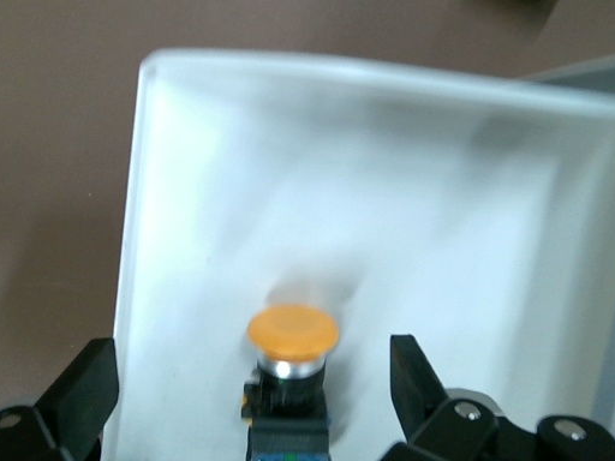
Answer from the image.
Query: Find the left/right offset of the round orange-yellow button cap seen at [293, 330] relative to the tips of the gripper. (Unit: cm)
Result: Right 1.6 centimetres.
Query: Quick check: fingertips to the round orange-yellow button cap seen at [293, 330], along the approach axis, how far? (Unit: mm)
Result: 44 millimetres.
